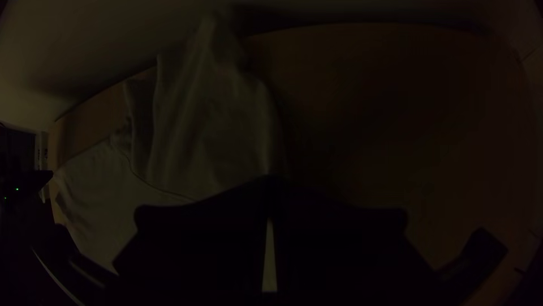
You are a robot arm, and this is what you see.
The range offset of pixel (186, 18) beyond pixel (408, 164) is 4.8 cm.
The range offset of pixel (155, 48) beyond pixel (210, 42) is 6.1 cm.
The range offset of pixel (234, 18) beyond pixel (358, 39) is 3.8 cm.
